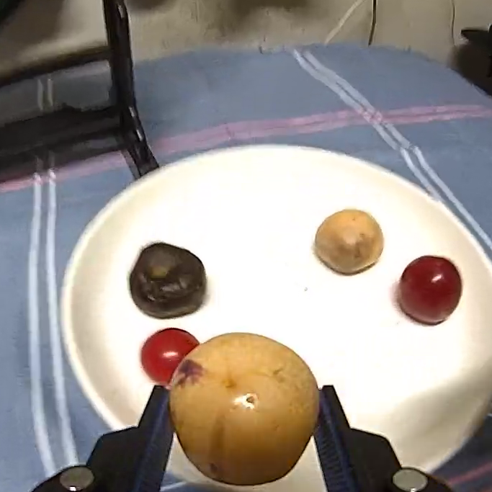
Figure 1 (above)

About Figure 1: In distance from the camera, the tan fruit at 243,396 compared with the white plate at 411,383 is closer.
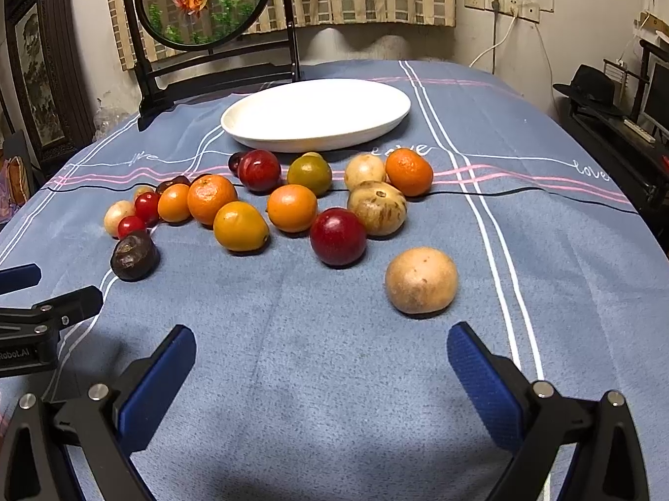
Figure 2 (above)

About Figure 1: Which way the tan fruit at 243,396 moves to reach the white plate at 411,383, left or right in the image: right.
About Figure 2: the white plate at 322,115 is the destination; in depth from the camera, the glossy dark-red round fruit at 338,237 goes farther
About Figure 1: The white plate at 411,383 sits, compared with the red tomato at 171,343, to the right in the photo.
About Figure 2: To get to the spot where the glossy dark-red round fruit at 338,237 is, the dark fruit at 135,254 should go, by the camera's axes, 6in to the right, 1in up and 1in back.
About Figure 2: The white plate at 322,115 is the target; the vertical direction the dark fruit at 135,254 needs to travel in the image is up.
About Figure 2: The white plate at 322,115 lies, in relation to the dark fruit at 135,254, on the right side of it in the image.
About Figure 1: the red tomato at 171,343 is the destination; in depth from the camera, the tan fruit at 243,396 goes farther
